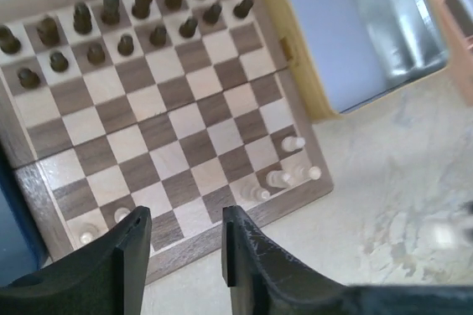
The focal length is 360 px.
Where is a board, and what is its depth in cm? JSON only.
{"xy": [153, 128], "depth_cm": 34.3}
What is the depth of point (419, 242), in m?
0.458
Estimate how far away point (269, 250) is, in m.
0.097
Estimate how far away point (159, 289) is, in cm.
36.3
